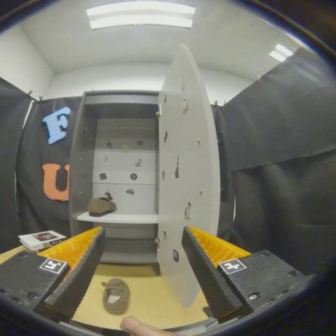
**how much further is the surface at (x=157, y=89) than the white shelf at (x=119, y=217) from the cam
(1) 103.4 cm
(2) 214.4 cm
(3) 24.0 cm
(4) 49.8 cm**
(1)

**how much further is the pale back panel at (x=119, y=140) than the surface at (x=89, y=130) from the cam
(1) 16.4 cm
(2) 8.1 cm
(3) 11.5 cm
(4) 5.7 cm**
(1)

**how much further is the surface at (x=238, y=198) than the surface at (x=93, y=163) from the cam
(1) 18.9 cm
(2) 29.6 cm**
(2)

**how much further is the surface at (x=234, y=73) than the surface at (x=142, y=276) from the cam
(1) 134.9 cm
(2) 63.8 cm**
(1)

